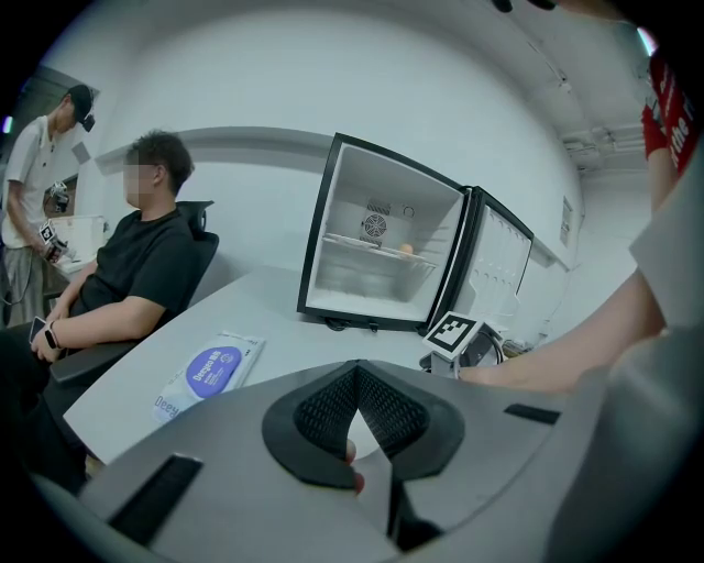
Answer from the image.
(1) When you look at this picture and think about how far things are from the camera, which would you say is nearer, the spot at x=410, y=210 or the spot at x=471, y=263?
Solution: the spot at x=471, y=263
